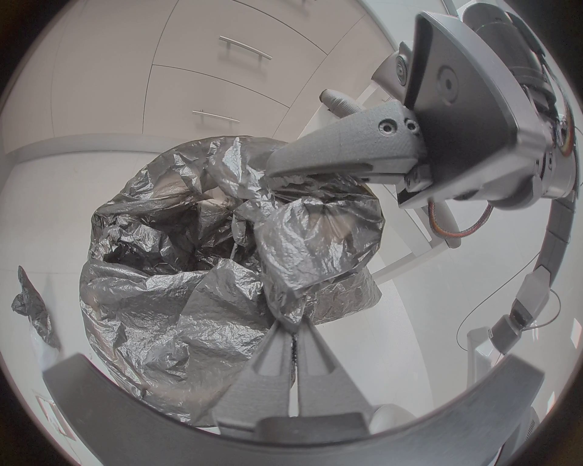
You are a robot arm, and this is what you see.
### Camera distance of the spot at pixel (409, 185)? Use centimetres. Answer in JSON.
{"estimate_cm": 6.2}

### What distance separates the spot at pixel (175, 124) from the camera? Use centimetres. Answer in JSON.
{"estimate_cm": 35.9}

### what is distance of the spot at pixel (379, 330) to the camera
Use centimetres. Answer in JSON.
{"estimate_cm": 60.9}

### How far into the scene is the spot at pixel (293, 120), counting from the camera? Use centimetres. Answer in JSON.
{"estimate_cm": 51.4}

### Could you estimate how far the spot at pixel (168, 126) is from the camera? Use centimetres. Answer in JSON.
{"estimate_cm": 35.4}

